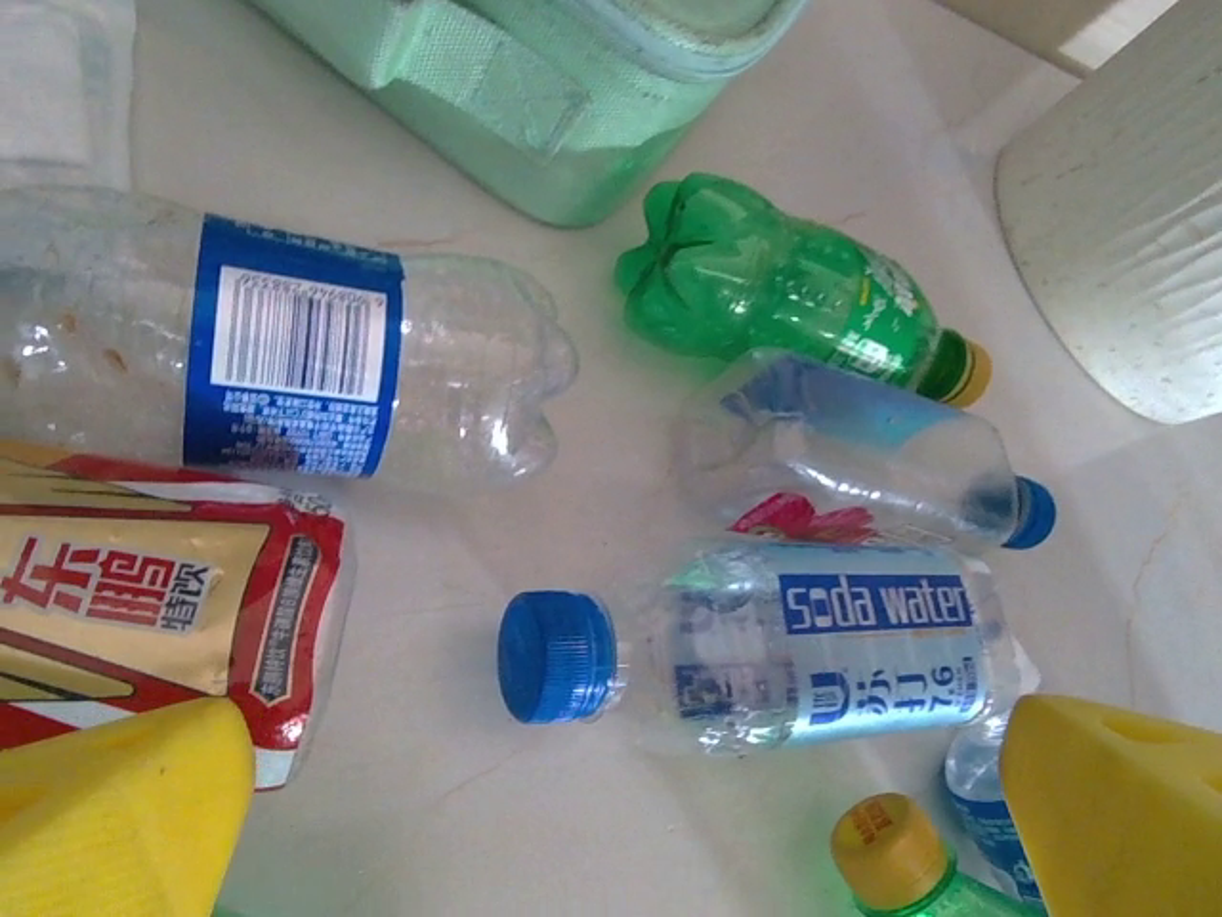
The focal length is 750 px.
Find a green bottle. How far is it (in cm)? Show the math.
Position in the image: (791, 285)
Edges: (625, 252), (930, 307)
Apparent size = √((930 − 625)² + (307 − 252)²) = 310 px
Actual size ≈ 11.3 cm
Depth = focal length × actual size ÷ apparent size = 750 × 11.3 ÷ 310 = 27.3 cm
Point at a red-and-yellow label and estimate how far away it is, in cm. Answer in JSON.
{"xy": [153, 612], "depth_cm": 12.7}
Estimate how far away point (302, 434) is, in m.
0.164
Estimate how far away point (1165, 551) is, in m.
0.417
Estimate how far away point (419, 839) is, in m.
0.186
